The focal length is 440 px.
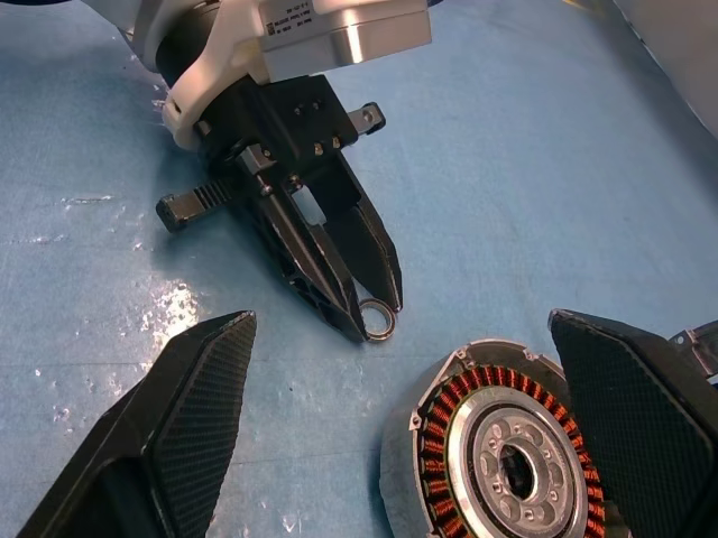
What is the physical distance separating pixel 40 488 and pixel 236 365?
9.6cm

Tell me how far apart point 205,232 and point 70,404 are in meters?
0.086

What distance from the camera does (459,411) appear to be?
160mm

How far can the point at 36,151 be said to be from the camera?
18.4cm

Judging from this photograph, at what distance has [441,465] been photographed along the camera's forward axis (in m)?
0.150

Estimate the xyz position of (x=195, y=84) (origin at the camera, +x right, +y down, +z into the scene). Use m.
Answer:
(-0.057, -0.067, 0.156)

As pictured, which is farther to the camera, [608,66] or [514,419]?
[608,66]

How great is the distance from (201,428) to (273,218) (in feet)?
0.375

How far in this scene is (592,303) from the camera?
0.973 ft

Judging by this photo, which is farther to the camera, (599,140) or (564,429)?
(599,140)

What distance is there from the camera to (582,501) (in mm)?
157

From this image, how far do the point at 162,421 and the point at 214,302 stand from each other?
0.127m

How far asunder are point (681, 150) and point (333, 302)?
486 mm

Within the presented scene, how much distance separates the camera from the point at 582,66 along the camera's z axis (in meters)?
0.483

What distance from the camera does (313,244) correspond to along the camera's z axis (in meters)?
0.183

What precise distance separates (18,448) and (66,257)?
6.9cm

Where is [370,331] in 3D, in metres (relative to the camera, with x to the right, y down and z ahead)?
(0.007, 0.028, 0.209)

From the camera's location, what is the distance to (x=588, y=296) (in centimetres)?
29.8

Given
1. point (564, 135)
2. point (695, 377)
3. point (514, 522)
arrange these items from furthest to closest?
point (564, 135)
point (514, 522)
point (695, 377)

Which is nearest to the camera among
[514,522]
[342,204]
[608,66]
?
[514,522]

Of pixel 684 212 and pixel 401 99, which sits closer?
pixel 401 99

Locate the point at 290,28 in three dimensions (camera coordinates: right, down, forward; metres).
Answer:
(-0.020, -0.072, 0.129)

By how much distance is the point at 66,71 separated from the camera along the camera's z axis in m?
0.210
